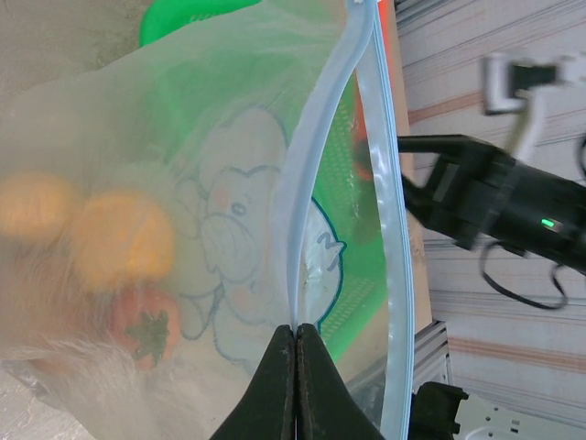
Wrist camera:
Can you tell how far the surface at [126, 105] is from the camera? Answer in cm.

31.9 centimetres

Estimate the true distance between the surface at [150, 109] and the surface at [151, 17]. Answer in cm.

7.9 centimetres

Tell me the distance from the camera to the surface at [150, 109]. Answer in cm.

31.9 centimetres

From this vantage point, how far off is the surface at [141, 399]? Answer in cm.

30.8 centimetres

Find the distance between the surface at [77, 320] and the camera. Answer in cm.

28.1 centimetres

The surface at [67, 347]: more than 63 centimetres from the lens or not?

No

How far is the surface at [214, 65] from where the picture was taken? Answer in cm.

30.3 centimetres

please estimate depth for the surface at [151, 17]
Answer in cm.

26.5 centimetres

